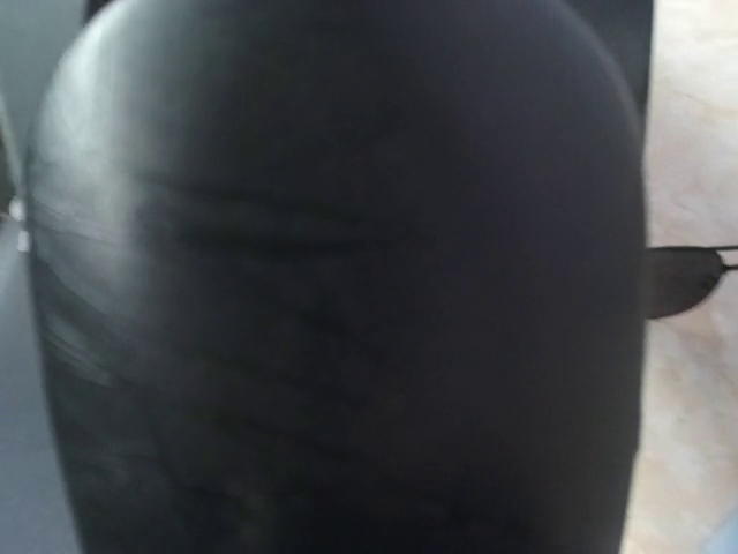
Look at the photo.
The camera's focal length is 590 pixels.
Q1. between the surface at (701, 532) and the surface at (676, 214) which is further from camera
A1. The surface at (676, 214).

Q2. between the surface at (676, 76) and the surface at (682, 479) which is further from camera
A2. The surface at (676, 76).

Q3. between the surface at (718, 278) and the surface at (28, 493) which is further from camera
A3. The surface at (28, 493).

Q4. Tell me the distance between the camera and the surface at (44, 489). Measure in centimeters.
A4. About 38.0 cm.

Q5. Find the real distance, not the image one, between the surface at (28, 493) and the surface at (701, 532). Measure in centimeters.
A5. About 42.7 cm.

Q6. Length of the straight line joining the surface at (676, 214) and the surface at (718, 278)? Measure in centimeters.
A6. About 7.8 cm.

